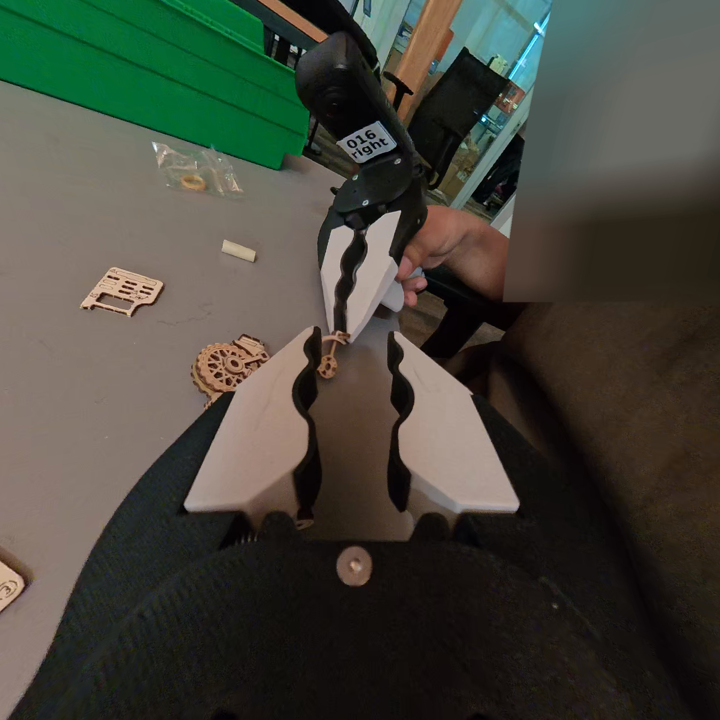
The straight-line distance between point [481, 10] and the slotted wooden plate at [122, 292] is 6142 mm.
The straight-line distance between the model at [226, 368] and the table at [78, 409] is 64 mm.
The straight-line distance between point [471, 273] and the white peg at [238, 250] is 243 mm.
The straight-line distance between point [5, 476] and point [354, 234] is 224 mm.
The straight-line distance between point [381, 104] and point [135, 316] is 212 mm.
Seen from the camera, the white peg at [238, 250] lies at a depth of 244 mm.
The camera sees the table at [78, 409] at a depth of 137 mm.
